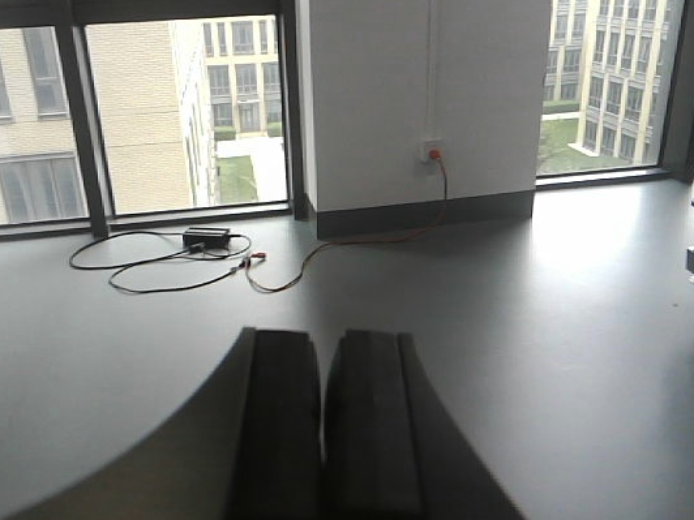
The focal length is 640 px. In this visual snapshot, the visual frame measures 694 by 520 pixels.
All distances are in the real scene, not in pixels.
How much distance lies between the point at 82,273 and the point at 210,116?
807mm

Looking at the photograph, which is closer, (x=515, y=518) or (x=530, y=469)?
(x=515, y=518)

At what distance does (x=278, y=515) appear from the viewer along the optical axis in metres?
0.076

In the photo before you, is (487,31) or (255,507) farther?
(487,31)

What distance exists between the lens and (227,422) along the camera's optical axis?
0.091 meters

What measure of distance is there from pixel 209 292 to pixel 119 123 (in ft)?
2.953

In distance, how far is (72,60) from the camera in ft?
7.624

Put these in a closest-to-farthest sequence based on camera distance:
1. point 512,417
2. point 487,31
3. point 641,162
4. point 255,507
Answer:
1. point 255,507
2. point 512,417
3. point 487,31
4. point 641,162

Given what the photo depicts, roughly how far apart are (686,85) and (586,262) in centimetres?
117.4

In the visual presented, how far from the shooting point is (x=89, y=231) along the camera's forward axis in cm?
258.0

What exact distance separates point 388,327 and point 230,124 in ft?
3.915

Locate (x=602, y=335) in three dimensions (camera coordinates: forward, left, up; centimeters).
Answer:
(183.6, -69.4, -20.5)

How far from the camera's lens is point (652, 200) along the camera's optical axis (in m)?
2.773

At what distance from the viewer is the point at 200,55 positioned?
247.9cm

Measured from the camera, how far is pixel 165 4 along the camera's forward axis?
7.776 feet

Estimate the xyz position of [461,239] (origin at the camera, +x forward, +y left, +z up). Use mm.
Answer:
(2455, -427, 80)

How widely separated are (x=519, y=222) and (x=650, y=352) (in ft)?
3.037

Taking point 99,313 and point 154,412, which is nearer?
point 154,412

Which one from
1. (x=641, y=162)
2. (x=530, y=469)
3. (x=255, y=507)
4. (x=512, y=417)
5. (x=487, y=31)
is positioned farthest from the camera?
(x=641, y=162)

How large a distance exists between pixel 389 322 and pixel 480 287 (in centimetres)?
36.8

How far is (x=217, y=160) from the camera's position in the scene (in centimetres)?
264.6

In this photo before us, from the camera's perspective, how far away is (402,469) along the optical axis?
85mm

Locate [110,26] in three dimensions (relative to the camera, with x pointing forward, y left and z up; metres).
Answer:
(2.381, 0.897, 0.887)
